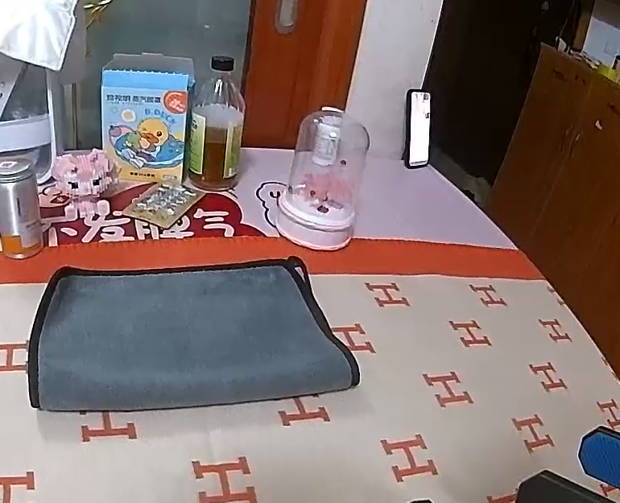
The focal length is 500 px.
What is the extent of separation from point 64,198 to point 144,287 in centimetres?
24.9

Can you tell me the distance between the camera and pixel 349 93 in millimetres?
913

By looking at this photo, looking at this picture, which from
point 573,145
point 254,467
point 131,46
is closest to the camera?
point 254,467

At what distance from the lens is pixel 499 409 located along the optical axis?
0.505 m

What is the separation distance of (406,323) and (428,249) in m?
0.192

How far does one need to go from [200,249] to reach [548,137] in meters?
2.058

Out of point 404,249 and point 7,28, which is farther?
point 404,249

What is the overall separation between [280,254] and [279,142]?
386 millimetres

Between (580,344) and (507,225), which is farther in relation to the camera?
(507,225)

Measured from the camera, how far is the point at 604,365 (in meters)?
0.638

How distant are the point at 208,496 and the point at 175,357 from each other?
137mm

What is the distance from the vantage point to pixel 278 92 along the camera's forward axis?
883 millimetres

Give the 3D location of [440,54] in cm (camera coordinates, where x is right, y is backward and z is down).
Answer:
(97.2, -324.7, -140.6)

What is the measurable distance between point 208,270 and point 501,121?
9.225ft

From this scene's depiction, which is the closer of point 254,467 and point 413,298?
point 254,467

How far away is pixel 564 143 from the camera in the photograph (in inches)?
79.64

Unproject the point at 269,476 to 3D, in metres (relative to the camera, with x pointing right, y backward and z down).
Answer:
(-0.028, -0.369, 0.179)

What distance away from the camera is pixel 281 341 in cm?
48.2

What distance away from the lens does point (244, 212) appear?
2.283 feet

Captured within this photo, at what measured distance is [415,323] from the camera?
0.581 meters

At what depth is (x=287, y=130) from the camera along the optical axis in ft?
3.072

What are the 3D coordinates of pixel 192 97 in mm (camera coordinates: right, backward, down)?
(-153, -672, -223)

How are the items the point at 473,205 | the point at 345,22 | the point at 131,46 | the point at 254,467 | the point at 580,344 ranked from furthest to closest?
the point at 473,205 → the point at 345,22 → the point at 131,46 → the point at 580,344 → the point at 254,467
